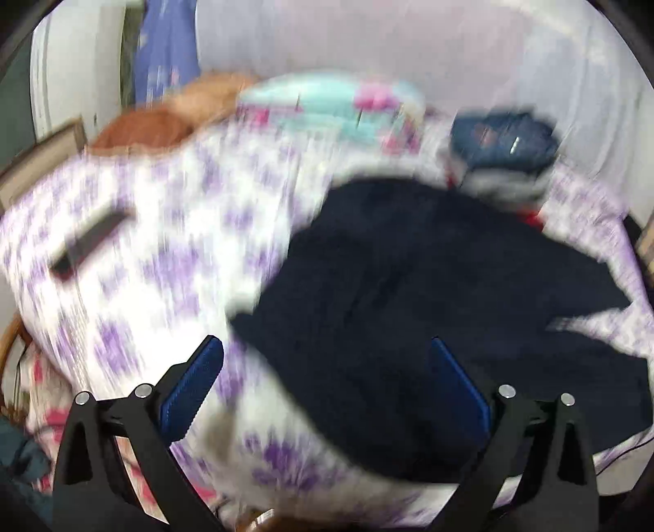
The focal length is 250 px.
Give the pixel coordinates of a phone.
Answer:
(90, 245)

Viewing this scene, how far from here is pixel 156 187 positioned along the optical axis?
294 mm

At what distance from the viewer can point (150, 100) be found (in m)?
0.840

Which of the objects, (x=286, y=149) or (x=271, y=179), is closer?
(x=271, y=179)

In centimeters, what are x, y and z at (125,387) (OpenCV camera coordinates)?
(-13.9, 8.2, 12.0)

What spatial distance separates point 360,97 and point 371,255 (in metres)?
0.398

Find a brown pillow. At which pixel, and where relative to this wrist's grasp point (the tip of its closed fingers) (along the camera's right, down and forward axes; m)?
[164,123], offset (-0.335, -0.338, 0.251)

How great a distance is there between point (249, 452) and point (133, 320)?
0.433 feet

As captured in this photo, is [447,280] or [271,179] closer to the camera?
[447,280]

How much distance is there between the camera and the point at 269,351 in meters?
0.158

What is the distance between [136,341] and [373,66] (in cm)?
93.6

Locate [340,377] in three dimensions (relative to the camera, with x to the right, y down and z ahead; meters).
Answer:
(0.010, 0.068, 0.148)

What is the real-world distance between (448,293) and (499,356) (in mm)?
72

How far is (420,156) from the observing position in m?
0.443

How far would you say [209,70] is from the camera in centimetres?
69.7

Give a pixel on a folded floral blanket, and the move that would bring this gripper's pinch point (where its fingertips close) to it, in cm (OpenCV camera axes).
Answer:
(335,111), offset (2.3, -36.7, 32.6)

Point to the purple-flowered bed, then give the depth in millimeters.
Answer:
[171,245], 215 millimeters

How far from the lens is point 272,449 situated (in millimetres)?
116

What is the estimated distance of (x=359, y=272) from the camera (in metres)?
0.210

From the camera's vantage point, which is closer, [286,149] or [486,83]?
[286,149]

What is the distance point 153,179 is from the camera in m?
0.309
